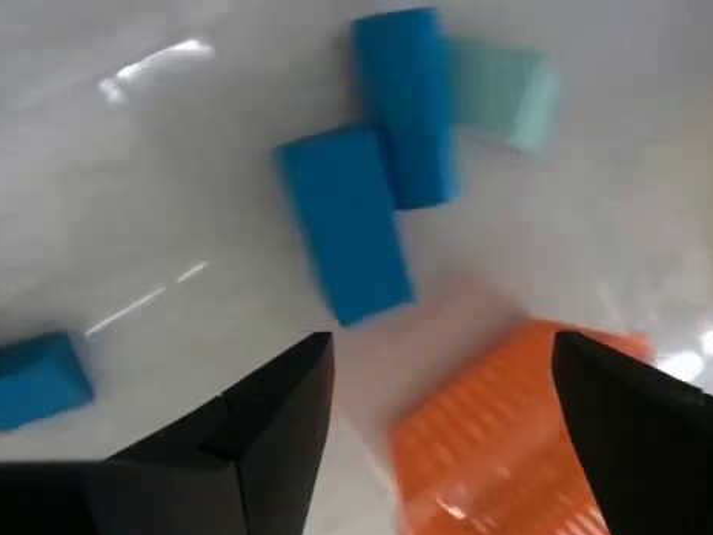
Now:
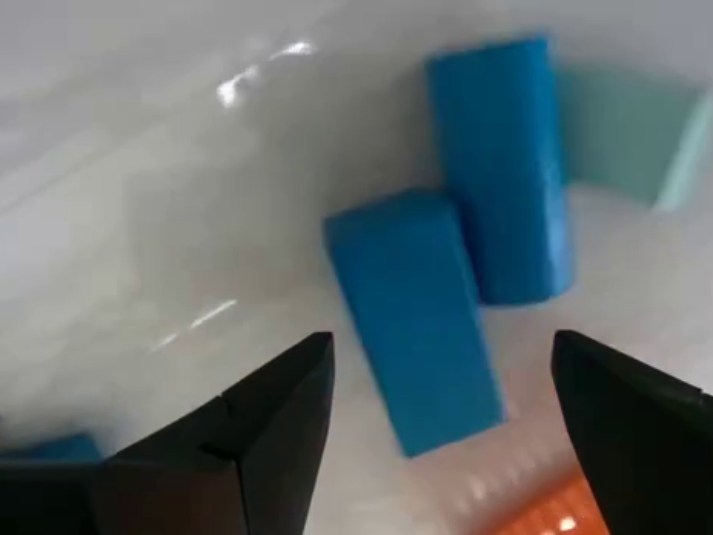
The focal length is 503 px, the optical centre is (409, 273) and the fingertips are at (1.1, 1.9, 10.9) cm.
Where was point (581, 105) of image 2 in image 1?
[459, 70]
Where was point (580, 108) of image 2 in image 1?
[458, 72]
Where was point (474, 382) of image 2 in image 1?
[397, 266]
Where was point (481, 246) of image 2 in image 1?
[397, 165]
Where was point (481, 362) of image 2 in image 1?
[397, 253]
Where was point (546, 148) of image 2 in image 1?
[437, 91]
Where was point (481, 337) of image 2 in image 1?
[397, 235]
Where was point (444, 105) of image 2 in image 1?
[369, 56]
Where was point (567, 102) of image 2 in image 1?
[451, 64]
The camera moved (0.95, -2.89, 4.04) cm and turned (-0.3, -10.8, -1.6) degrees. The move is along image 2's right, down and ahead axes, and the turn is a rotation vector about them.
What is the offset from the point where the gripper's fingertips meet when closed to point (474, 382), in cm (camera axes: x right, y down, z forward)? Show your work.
Same point in image 1: (397, 266)
Lens distortion: small
Without the rotation = (397, 266) rotated by (0.3, 10.8, 1.6) degrees = (493, 264)
Parallax in y = 264 - 382 = -118 px
Pixels from centre = 264 - 273 = -9 px
Depth = (focal length · move down - pixels from centre · move ahead) / parallax = (503 · (-2.89) - (-9) · 4.04) / (-118) = (-1453.67 - (-36.36)) / (-118) = -1417.31 / (-118) = 12.0 cm
Right of the camera = (x - centre x) · depth / focal length = (474 - 409) · 12.0 / 503 = 1.6 cm
Down from the camera = (y - centre y) · depth / focal length = (382 - 273) · 12.0 / 503 = 2.6 cm
Offset = (right, down, depth) - fingertips = (1.6, 2.6, 12.0) - (1.1, 1.9, 10.9) = (0.5, 0.7, 1.1) cm
If I closed now, would that point be between the fingertips? maybe
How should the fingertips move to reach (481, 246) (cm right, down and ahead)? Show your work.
Same point in image 1: (397, 165)
Lens distortion: small
Without the rotation = (397, 165) rotated by (0.3, 10.8, 1.6) degrees = (496, 162)
Parallax in y = 162 - 246 = -84 px
Pixels from centre = 162 - 273 = -111 px
Depth = (focal length · move down - pixels from centre · move ahead) / parallax = (503 · (-2.89) - (-111) · 4.04) / (-84) = (-1453.67 - (-448.44)) / (-84) = -1005.23 / (-84) = 12.0 cm
Right of the camera = (x - centre x) · depth / focal length = (481 - 409) · 12.0 / 503 = 1.7 cm
Down from the camera = (y - centre y) · depth / focal length = (246 - 273) · 12.0 / 503 = -0.6 cm
Offset = (right, down, depth) - fingertips = (1.7, -0.6, 12.0) - (1.1, 1.9, 10.9) = (0.6, -2.5, 1.1) cm
If I closed now, would that point be between the fingertips? no
